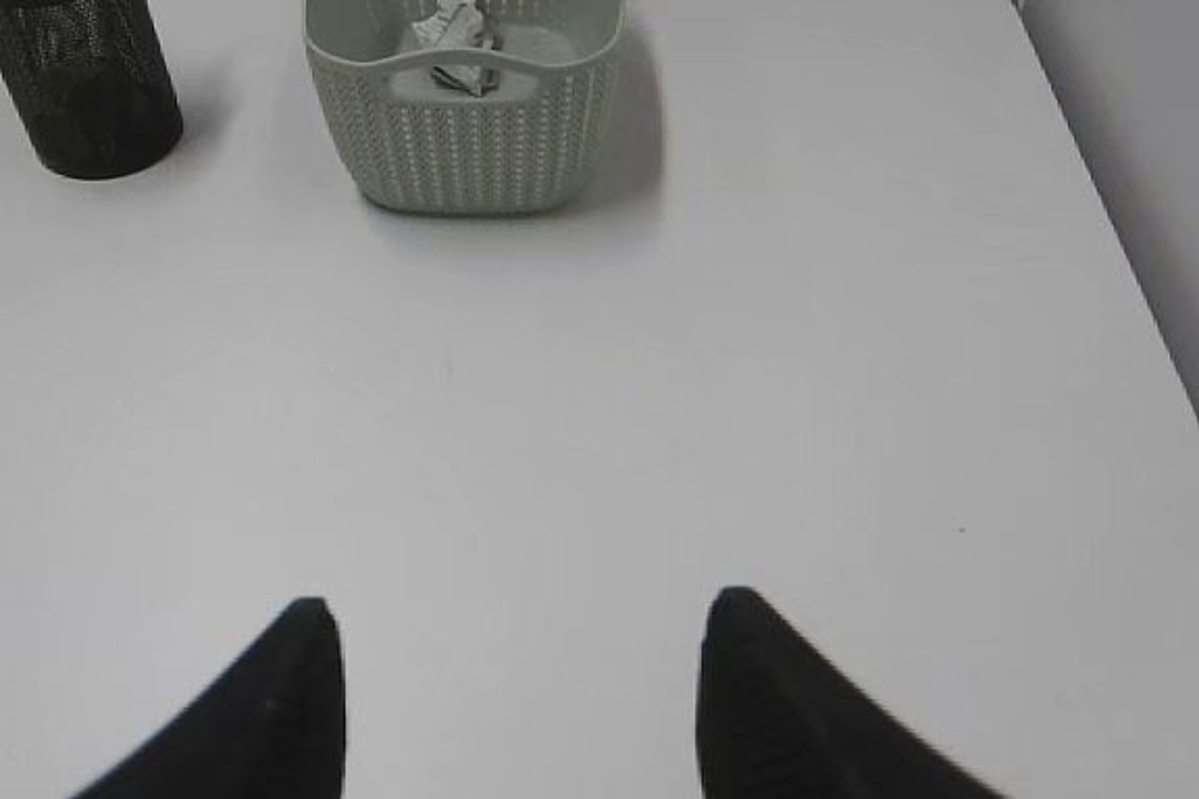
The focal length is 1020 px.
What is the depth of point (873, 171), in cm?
53.1
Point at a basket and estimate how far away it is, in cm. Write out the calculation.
Location: (423, 146)
Edges: (323, 107), (608, 107)
Apparent size = 608 - 323 = 285 px
Actual size: about 13.0 cm
Distance = focal length * actual size / apparent size = 1020 * 13.0 / 285 = 46.5 cm
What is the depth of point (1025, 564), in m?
0.391
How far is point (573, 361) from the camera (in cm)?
45.4
